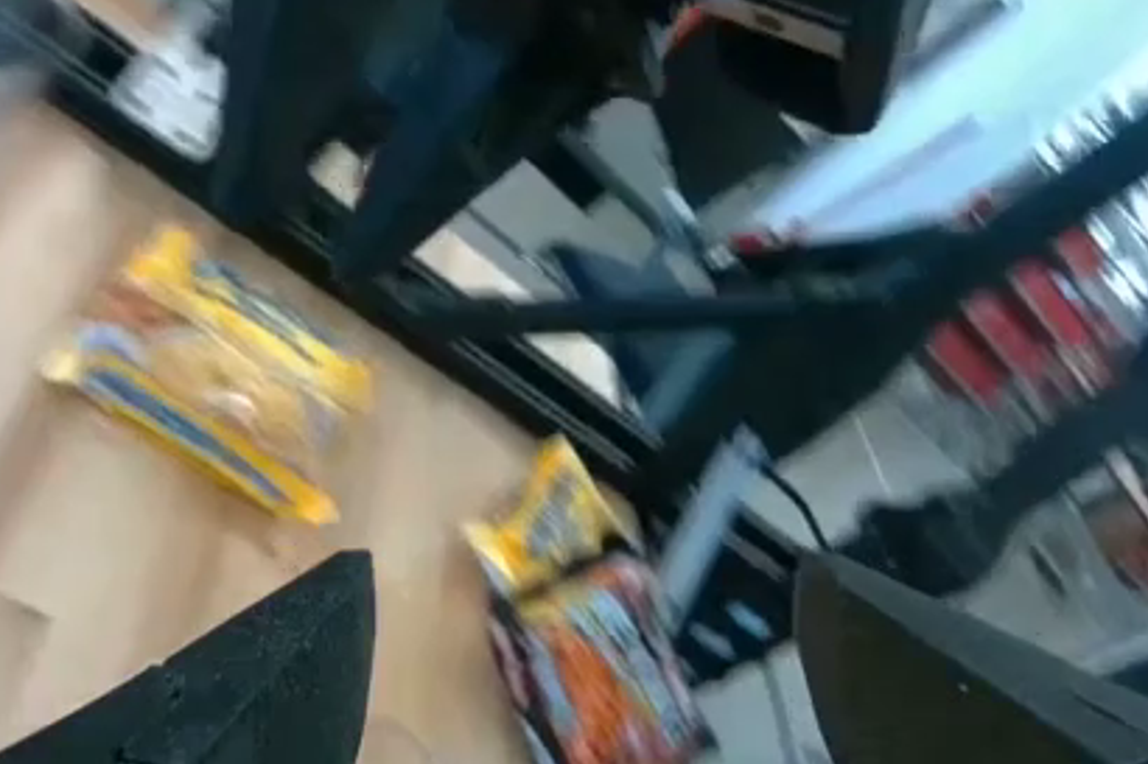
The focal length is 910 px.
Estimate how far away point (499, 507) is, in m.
0.56
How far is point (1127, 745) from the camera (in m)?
0.06
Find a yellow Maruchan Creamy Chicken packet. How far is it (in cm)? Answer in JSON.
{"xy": [191, 354], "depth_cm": 39.8}
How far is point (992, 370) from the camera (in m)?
5.59
